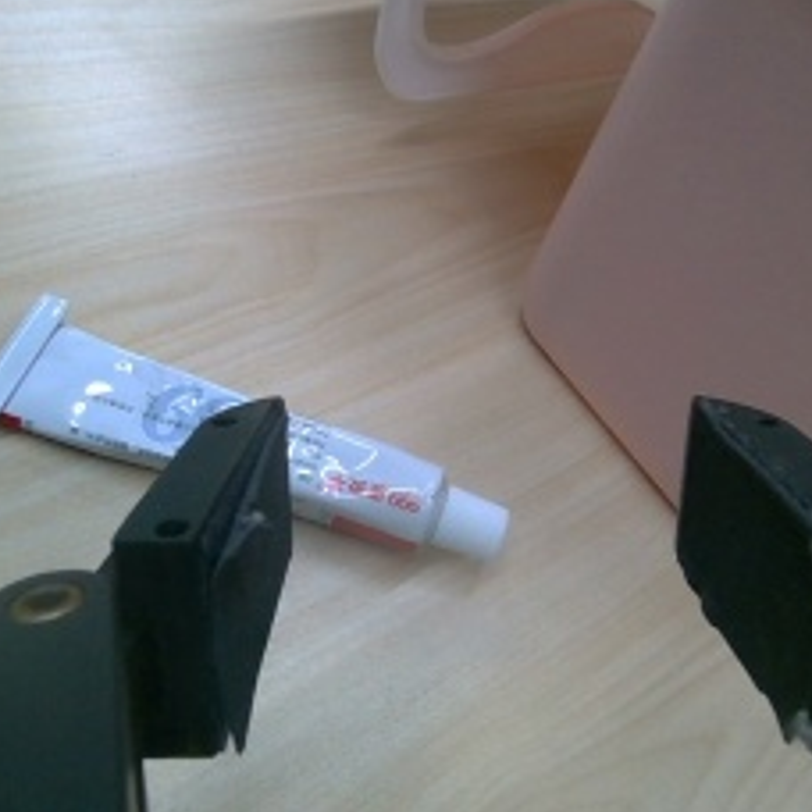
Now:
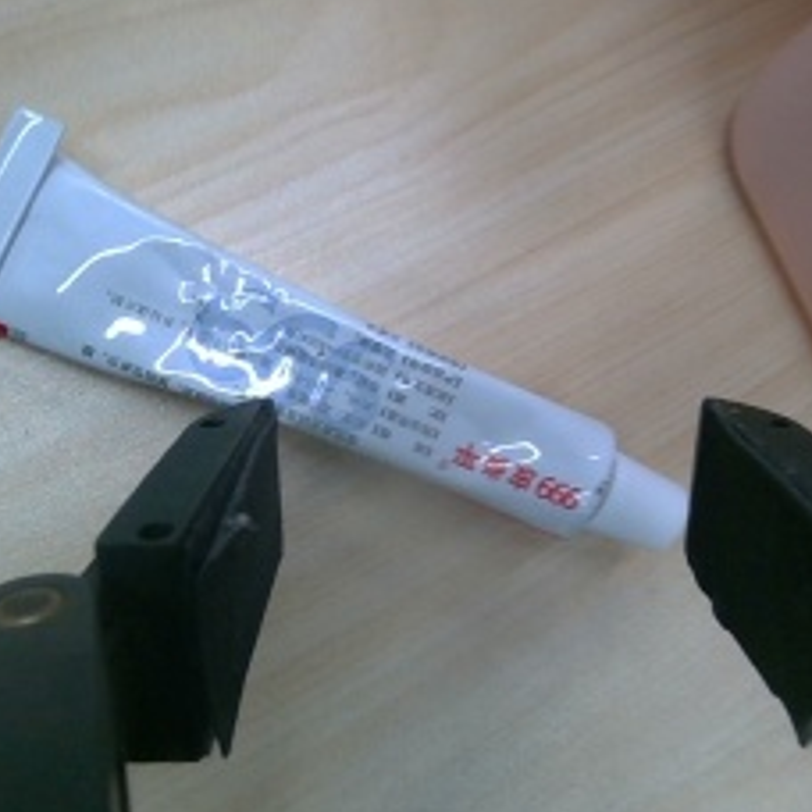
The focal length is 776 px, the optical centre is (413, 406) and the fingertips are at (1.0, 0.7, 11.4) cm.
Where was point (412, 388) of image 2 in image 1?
[298, 442]
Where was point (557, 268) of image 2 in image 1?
[408, 392]
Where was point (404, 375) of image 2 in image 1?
[292, 435]
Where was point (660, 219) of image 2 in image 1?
[480, 363]
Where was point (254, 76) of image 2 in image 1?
[194, 289]
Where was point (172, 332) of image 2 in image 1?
[133, 416]
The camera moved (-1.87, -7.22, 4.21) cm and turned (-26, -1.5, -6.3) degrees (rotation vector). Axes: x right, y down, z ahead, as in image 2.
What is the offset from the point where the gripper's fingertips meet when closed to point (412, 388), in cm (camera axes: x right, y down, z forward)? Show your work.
Same point in image 1: (298, 442)
Lens distortion: small
Corrected for the turn = (298, 442) rotated by (26, 1.5, 6.3) degrees = (327, 59)
Parallax in y = 59 - 388 = -329 px
Pixels from centre = 59 - 406 = -347 px
Depth = (focal length * move down - pixels from centre * move ahead) / parallax = (776 * (-7.22) - (-347) * 4.21) / (-329) = (-5602.72 - (-1460.87)) / (-329) = -4141.85 / (-329) = 12.6 cm
Right of the camera = (x - centre x) * depth / focal length = (412 - 413) * 12.6 / 776 = 0.0 cm
Down from the camera = (y - centre y) * depth / focal length = (388 - 406) * 12.6 / 776 = -0.3 cm
From the fingertips = (right, down, depth) - fingertips = (0.0, -0.3, 12.6) - (1.0, 0.7, 11.4) = (-1.0, -1.0, 1.2) cm
If I closed now, would that point be between the fingertips? no
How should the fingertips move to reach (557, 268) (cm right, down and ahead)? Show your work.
Same point in image 1: (408, 392)
Lens distortion: small
Corrected for the turn = (408, 392) rotated by (26, 1.5, 6.3) degrees = (452, 11)
Parallax in y = 11 - 268 = -257 px
Pixels from centre = 11 - 406 = -395 px
Depth = (focal length * move down - pixels from centre * move ahead) / parallax = (776 * (-7.22) - (-395) * 4.21) / (-257) = (-5602.72 - (-1662.95)) / (-257) = -3939.77 / (-257) = 15.3 cm
Right of the camera = (x - centre x) * depth / focal length = (557 - 413) * 15.3 / 776 = 2.8 cm
Down from the camera = (y - centre y) * depth / focal length = (268 - 406) * 15.3 / 776 = -2.7 cm
From the fingertips = (right, down, depth) - fingertips = (2.8, -2.7, 15.3) - (1.0, 0.7, 11.4) = (1.8, -3.4, 3.9) cm
If I closed now, would that point be between the fingertips? no
